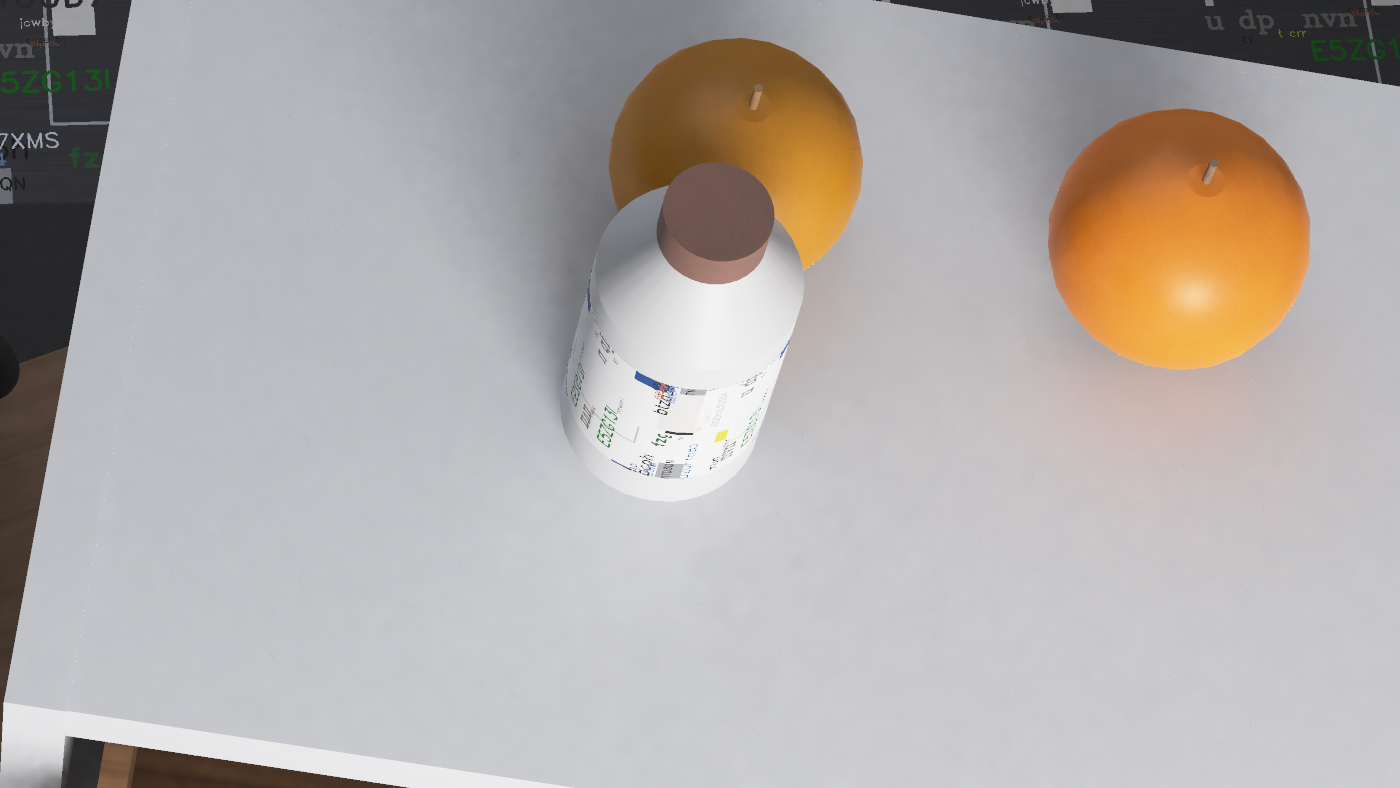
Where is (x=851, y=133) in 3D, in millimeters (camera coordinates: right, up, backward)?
(43, 74, -1470)

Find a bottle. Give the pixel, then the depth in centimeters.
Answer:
(682,335), 139.1 centimeters

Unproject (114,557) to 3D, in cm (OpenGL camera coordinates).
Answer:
(-16.2, -4.5, -143.7)

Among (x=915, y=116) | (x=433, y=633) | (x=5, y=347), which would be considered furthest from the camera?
(x=5, y=347)

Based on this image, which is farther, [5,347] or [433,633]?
[5,347]

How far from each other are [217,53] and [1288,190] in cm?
31.3

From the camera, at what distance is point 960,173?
1.531 meters

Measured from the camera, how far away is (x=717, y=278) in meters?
1.379

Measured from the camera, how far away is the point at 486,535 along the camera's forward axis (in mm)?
1456

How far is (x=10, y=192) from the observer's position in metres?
2.800

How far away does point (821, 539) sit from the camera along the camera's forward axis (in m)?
1.470

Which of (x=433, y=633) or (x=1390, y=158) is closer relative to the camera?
(x=433, y=633)

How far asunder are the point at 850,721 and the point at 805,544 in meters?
0.055

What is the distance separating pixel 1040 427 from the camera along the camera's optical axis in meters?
1.496

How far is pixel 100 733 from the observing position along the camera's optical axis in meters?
1.426

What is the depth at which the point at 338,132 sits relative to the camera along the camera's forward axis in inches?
59.36

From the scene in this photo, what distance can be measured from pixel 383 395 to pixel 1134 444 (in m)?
0.217

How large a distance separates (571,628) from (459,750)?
4.9 centimetres
